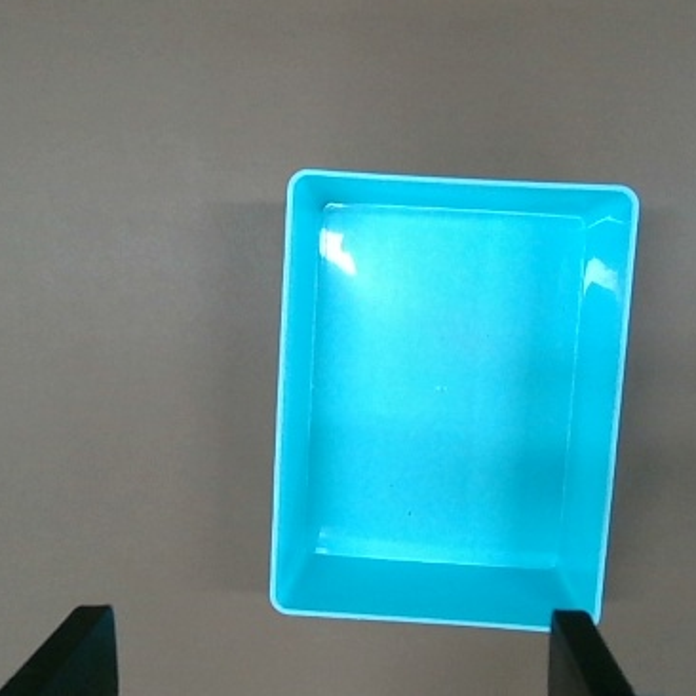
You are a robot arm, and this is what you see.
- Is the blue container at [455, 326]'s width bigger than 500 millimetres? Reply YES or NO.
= NO.
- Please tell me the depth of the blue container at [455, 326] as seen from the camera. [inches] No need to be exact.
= 24
